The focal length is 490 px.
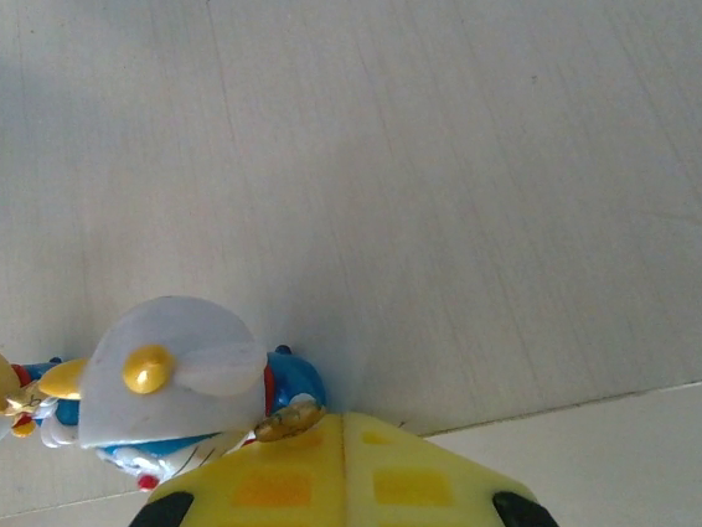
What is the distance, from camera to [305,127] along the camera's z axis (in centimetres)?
10.8

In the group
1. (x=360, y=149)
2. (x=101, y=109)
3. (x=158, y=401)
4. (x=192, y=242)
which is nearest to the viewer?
(x=158, y=401)

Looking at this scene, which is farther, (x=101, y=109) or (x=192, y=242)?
(x=101, y=109)

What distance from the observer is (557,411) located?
0.254 ft

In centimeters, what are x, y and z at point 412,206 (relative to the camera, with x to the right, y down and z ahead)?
(1.2, -1.1, 9.3)

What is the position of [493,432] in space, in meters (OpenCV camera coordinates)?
(0.041, 0.049, 0.143)

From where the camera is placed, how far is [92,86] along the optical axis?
0.492 ft

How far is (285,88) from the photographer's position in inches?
4.41

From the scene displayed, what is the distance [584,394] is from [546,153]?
4.0 cm

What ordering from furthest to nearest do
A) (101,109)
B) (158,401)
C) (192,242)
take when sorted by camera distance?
(101,109)
(192,242)
(158,401)

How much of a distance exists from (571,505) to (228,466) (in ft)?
0.34

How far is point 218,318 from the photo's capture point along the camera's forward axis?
80mm

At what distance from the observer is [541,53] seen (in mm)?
85

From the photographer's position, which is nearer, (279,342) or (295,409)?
(295,409)

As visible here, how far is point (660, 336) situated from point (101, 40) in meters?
0.17

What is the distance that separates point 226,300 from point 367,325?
1.46 inches

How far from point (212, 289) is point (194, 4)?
7.9 cm

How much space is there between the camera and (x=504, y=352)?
82 mm

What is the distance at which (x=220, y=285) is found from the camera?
4.50 inches

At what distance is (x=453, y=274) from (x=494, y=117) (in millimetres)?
29

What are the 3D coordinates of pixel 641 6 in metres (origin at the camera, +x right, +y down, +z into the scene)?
(0.046, -0.041, 0.078)

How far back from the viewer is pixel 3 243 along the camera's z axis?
6.51 inches

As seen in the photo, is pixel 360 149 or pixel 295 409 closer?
pixel 295 409
